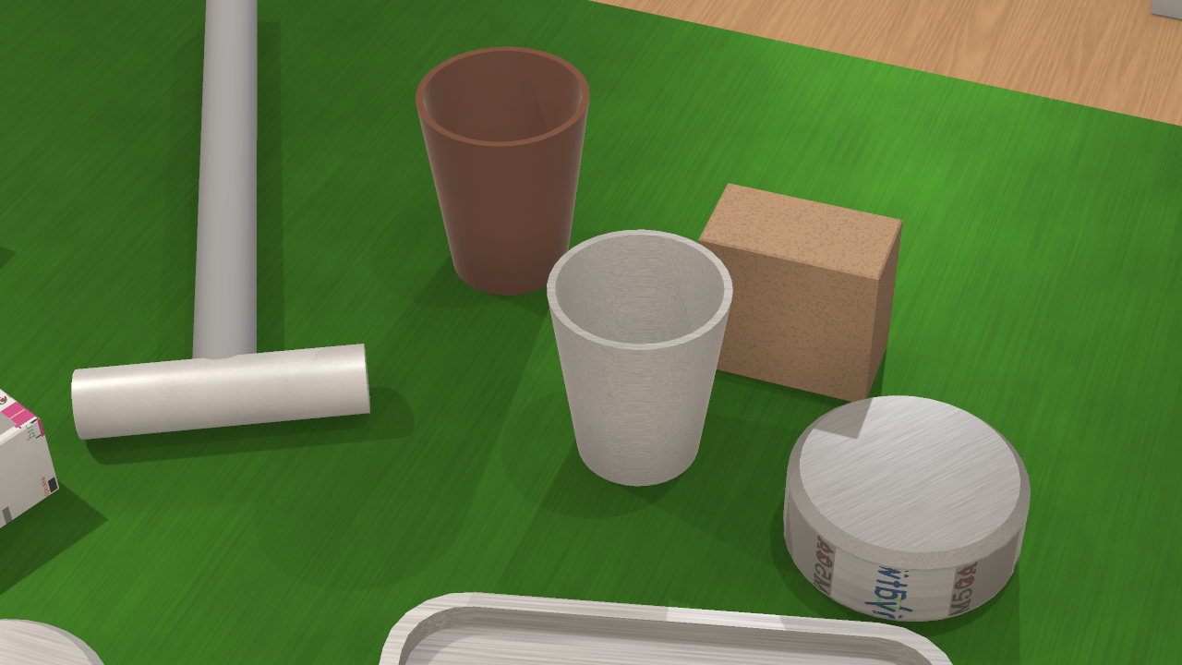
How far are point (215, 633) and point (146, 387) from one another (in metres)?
0.108

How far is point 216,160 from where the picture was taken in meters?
0.847

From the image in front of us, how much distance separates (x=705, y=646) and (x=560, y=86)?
0.820ft

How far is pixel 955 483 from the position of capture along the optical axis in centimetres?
68.5

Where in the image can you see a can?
(905,508)

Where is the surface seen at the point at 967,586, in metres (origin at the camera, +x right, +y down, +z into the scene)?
(0.129, 0.087, 0.671)

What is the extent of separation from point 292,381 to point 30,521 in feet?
0.354

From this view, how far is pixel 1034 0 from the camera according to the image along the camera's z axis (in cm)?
229.9

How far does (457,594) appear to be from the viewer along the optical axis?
678 millimetres

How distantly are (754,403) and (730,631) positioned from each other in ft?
0.408

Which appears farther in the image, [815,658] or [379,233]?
[379,233]

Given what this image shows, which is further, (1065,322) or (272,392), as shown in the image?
(1065,322)

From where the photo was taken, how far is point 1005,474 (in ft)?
2.258

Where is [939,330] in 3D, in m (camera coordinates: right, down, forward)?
(0.142, -0.001, 0.798)

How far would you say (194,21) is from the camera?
97.6 centimetres

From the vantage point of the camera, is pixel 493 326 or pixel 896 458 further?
pixel 493 326

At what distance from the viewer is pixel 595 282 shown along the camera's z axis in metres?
0.728

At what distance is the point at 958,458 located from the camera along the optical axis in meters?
0.694
